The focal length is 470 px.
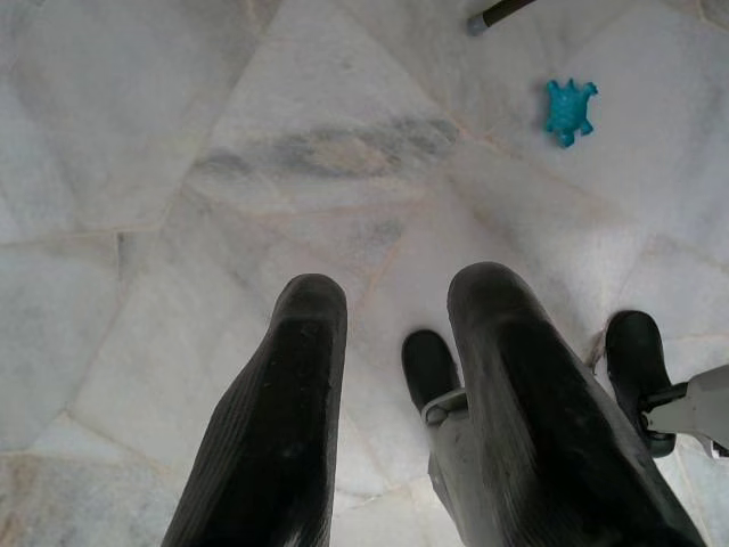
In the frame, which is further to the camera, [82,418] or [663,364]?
[82,418]

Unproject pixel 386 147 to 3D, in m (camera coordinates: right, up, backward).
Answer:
(0.022, 0.180, -0.647)

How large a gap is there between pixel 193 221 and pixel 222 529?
2.111 ft

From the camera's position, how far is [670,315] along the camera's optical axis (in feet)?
2.072

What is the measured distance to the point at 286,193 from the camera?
2.147 feet

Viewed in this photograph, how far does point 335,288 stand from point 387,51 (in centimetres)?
62.8

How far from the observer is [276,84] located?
2.156 ft

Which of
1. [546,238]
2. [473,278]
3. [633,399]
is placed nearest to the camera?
[473,278]

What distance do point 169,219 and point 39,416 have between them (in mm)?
345

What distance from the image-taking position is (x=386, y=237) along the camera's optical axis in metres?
0.646

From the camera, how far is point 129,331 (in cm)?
66.6

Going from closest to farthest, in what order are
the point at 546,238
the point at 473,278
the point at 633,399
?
the point at 473,278
the point at 633,399
the point at 546,238

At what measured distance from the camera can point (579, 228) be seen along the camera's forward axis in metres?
0.635

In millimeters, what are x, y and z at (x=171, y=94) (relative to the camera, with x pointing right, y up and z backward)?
(-289, 265, -666)

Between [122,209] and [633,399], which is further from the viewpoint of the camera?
[122,209]

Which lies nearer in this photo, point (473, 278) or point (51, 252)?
point (473, 278)

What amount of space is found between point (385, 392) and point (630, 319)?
34.7 centimetres

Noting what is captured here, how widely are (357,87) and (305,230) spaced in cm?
21.5

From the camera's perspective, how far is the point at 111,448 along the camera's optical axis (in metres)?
0.664

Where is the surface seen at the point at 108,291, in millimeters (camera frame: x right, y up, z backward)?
(-381, -21, -668)

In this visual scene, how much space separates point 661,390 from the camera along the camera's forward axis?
0.546 m

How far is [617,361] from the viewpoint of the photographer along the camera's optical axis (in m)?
0.610

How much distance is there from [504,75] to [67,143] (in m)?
0.637
